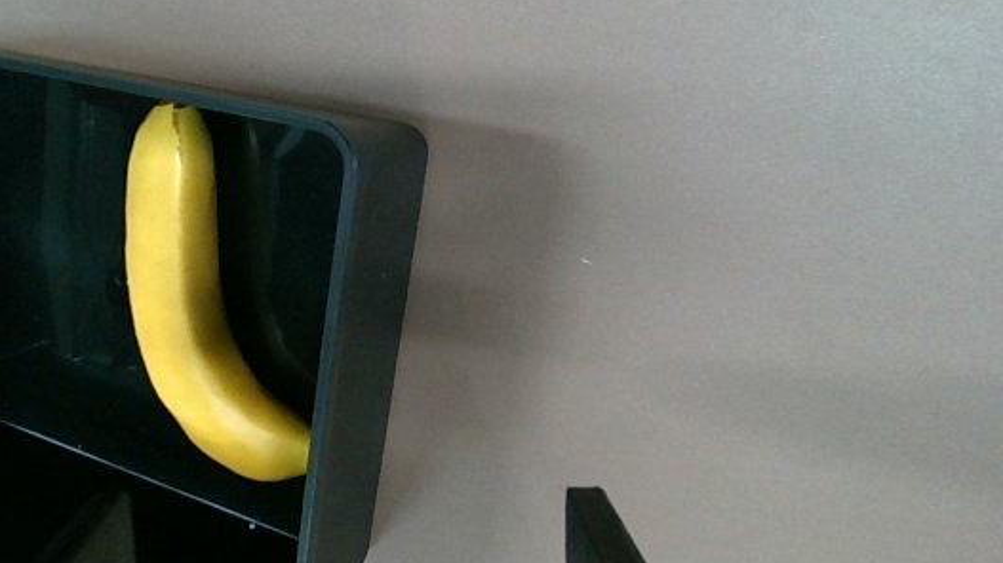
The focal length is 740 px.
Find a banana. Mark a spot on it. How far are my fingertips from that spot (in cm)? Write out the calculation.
Where the fingertips would meet: at (350, 503), depth ≈ 16.4 cm
Banana: at (206, 385), depth ≈ 33.6 cm
Forward = object depth - fingertip depth = 33.6 - 16.4 = 17.2 cm
Right of the fingertips ≈ -7.7 cm
Down from the fingertips ≈ 0.9 cm
Total distance = √(forward² + right² + down²) = √(17.2² + (-7.7)² + 0.9²) = 18.9 cm
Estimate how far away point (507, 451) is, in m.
0.332
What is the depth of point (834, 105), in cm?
25.9
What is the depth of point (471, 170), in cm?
31.1
